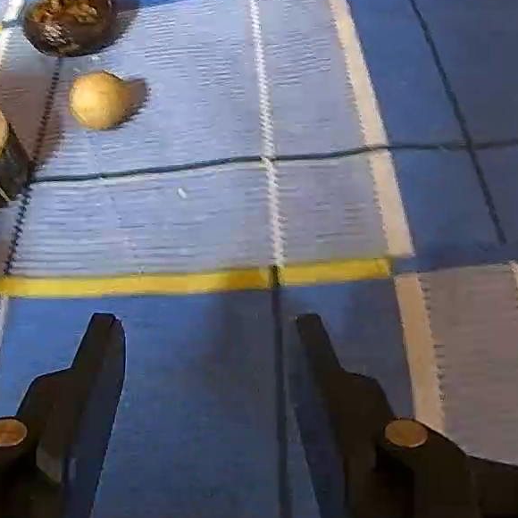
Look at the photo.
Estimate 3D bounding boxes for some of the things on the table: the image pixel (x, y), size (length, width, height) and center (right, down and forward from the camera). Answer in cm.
- small beige ball: [98, 99], [2.2, 1.6, 1.6], [-6.1, -6.0, 20.3] cm

